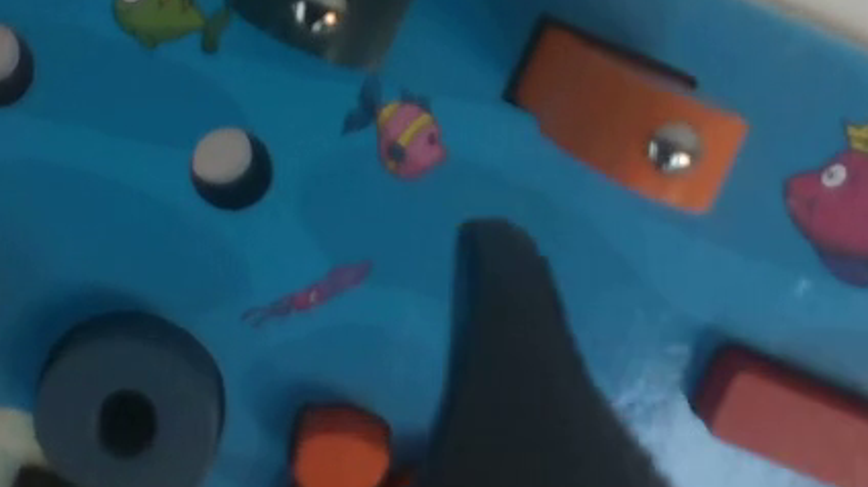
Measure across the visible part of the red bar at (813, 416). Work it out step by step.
Real size ≈ 1.4 cm
Edge pixels: (792, 466), (827, 385)
Size in pixels = √((827 - 792)² + (466 - 385)²) = 88 px
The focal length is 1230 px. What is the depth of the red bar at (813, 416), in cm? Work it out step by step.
Distance from the camera = focal length · real size / size in pixels = 1230 · 1.4 / 88 = 19.6 cm
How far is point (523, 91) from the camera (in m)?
0.185
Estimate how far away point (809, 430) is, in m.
0.191
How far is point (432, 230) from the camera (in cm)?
19.3
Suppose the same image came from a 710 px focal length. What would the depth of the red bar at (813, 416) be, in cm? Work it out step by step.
Distance from the camera = focal length · real size / size in pixels = 710 · 1.4 / 88 = 11.3 cm
